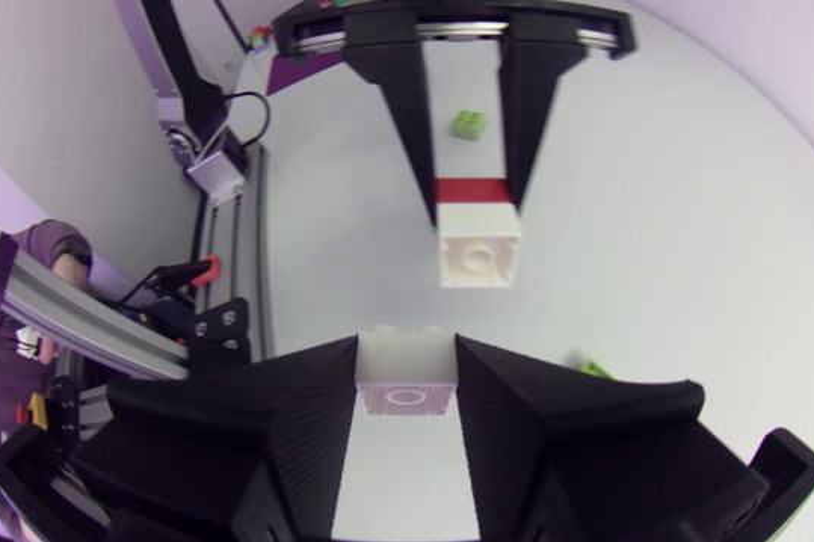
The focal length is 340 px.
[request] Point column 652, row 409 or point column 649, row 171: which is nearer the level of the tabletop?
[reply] point column 649, row 171
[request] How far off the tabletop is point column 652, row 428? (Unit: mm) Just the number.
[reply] 218
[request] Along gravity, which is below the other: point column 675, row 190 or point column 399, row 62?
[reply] point column 675, row 190
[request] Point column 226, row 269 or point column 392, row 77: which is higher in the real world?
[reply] point column 392, row 77
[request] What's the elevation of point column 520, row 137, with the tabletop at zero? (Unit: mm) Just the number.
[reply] 181
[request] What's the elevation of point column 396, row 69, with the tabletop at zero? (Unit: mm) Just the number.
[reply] 211
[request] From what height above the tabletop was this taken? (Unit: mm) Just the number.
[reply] 271
